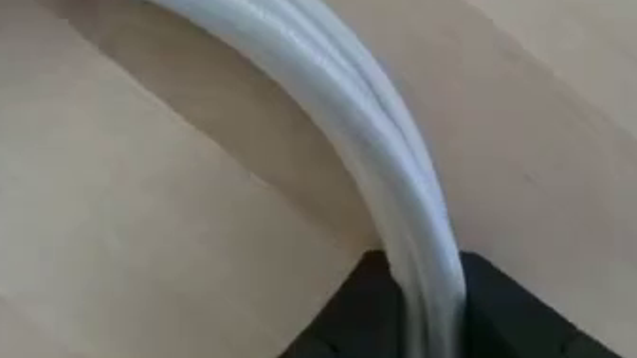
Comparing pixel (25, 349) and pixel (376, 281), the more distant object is pixel (25, 349).
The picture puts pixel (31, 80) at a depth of 0.110 m.
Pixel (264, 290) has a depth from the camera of 0.111 m.
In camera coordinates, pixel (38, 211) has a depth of 0.111 m.
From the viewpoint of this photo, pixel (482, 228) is 0.108 m away.
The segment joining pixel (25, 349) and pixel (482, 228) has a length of 0.084 m.
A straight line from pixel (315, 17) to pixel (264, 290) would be 0.048 m long.
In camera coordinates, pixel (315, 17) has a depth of 0.100 m.
